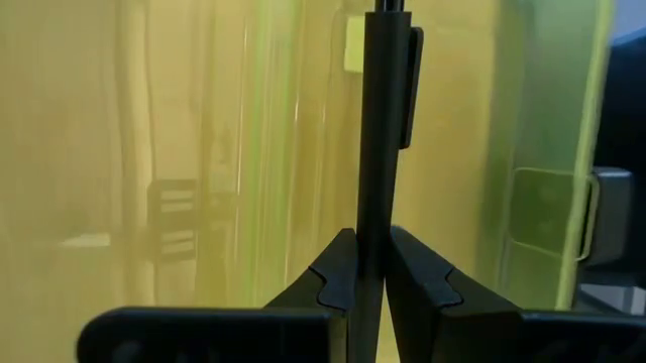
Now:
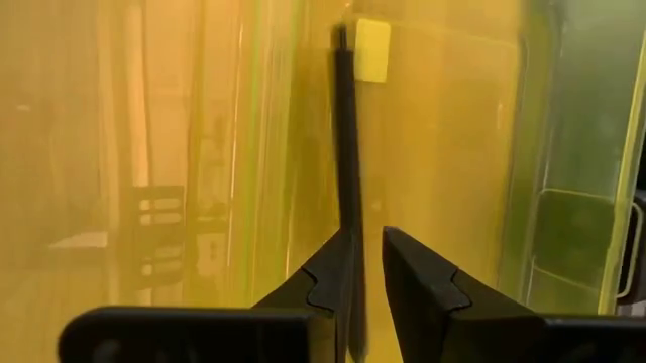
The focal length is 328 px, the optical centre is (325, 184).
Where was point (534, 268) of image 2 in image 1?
[510, 242]
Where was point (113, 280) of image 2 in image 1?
[143, 244]
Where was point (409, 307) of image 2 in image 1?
on the gripper
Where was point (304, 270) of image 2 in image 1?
on the gripper
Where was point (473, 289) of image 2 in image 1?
on the gripper
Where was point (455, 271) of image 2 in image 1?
on the gripper
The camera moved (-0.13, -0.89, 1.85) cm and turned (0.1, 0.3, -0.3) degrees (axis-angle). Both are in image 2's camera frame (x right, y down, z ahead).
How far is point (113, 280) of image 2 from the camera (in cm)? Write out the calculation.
Same point in image 1: (143, 244)
Lens distortion: small
With the camera's turn undone = (143, 244) rotated by (-0.1, -0.3, 0.3) degrees = (140, 244)
Parallax in y = 244 − 280 = -36 px
Pixels from centre = 244 − 184 = 60 px
Depth = (focal length × move down − pixels from centre × move ahead) ÷ parallax = (328 × (-0.89) − 60 × 1.85) ÷ (-36) = (-291.92 − 111) ÷ (-36) = -402.92 ÷ (-36) = 11.2 cm
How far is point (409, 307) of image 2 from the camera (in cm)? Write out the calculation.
Same point in image 1: it moves with the camera, so can't triangulate
Depth by eye ≈ 7.6 cm
